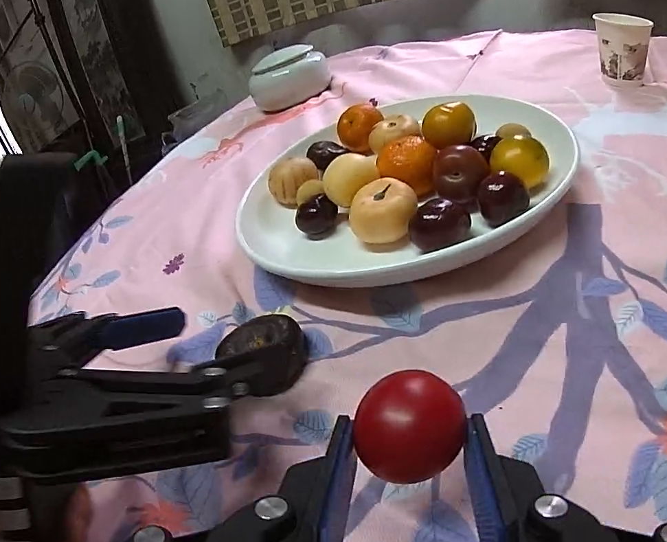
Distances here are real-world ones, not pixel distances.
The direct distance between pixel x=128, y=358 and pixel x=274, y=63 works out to 520 millimeters.
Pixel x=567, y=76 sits 426 millimeters from the camera.
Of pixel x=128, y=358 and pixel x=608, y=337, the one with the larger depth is pixel x=128, y=358.
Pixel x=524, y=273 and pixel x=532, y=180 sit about 70 millimeters from each other.
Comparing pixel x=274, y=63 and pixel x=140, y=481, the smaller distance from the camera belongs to pixel x=140, y=481.
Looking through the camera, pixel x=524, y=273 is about 216 millimeters away.
